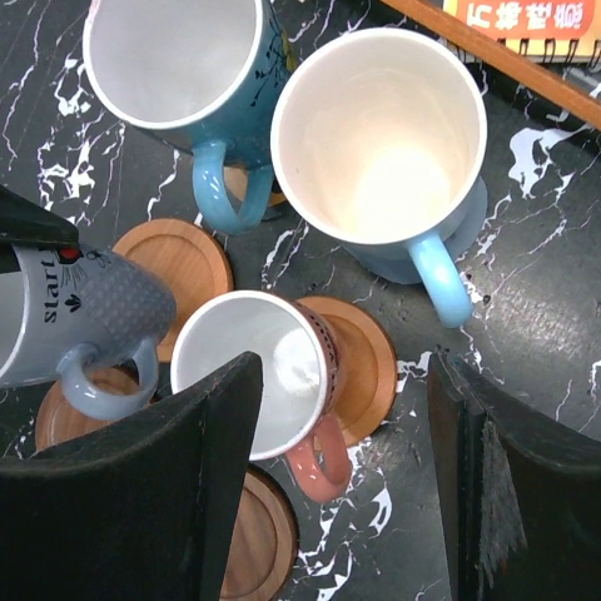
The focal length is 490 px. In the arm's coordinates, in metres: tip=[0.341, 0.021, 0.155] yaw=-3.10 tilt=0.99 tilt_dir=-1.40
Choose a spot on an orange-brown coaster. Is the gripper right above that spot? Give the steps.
Orange-brown coaster: pixel (367, 368)
Going straight down, the gripper lands at: (395, 357)
Offset right in the picture ≈ -0.015 m
Offset up in the picture ≈ -0.006 m
Picture right, in the arm's axes = (cos(yaw), sin(yaw)) = (cos(-3.10), sin(-3.10)) = (-0.999, -0.042)
Picture up, in the arm's axes = (-sin(yaw), cos(yaw)) = (0.042, -0.999)
Move = offset right * picture right + offset up * picture up = -0.015 * (-0.999, -0.042) + (-0.006) * (0.042, -0.999) = (0.015, 0.007) m
Goal = tip + move = (0.341, 0.021) + (0.015, 0.007) = (0.356, 0.028) m
Length of the move = sqrt(0.015^2 + 0.007^2) = 0.017 m
Lined up (within 0.02 m)? 0.017 < 0.02, so yes
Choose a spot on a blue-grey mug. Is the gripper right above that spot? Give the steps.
Blue-grey mug: pixel (64, 313)
Going straight down, the gripper lands at: (395, 357)
Offset right in the picture ≈ -0.116 m
Offset up in the picture ≈ 0.018 m
Picture right, in the arm's axes = (cos(yaw), sin(yaw)) = (cos(-3.10), sin(-3.10)) = (-0.999, -0.042)
Picture up, in the arm's axes = (-sin(yaw), cos(yaw)) = (0.042, -0.999)
Move = offset right * picture right + offset up * picture up = -0.116 * (-0.999, -0.042) + 0.018 * (0.042, -0.999) = (0.117, -0.013) m
Goal = tip + move = (0.341, 0.021) + (0.117, -0.013) = (0.458, 0.008) m
Length of the move = sqrt(0.117^2 + (-0.013)^2) = 0.118 m
Lined up (within 0.02 m)? 0.118 >= 0.02, so no
